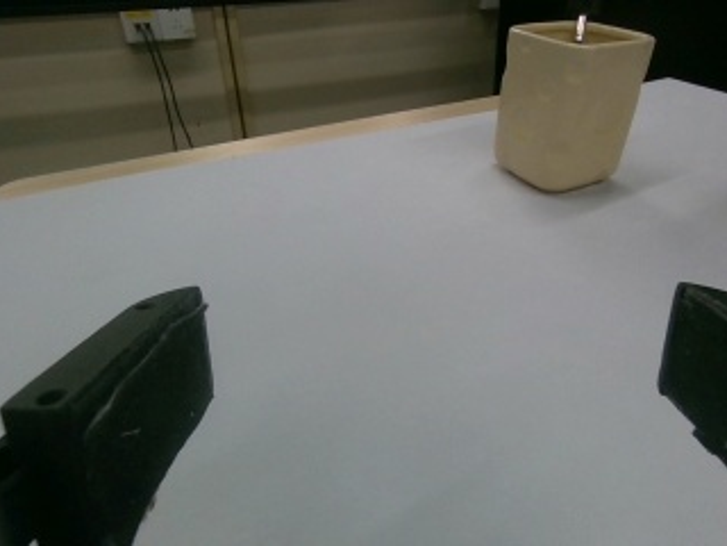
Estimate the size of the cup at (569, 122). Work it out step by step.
True size ~ 10.3 cm
Endpoints: (561, 189), (580, 43)
Size in pixels = sqrt((580 - 561)**2 + (189 - 43)**2) = 147 px
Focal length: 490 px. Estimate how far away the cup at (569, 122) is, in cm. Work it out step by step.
Distance = focal length * true size / size in pixels = 490 * 10.3 / 147 = 34.3 cm
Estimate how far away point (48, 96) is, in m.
1.214
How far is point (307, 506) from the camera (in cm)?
17.9
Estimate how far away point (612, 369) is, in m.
0.235
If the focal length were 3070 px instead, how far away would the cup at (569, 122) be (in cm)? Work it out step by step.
Distance = focal length * true size / size in pixels = 3070 * 10.3 / 147 = 215.1 cm
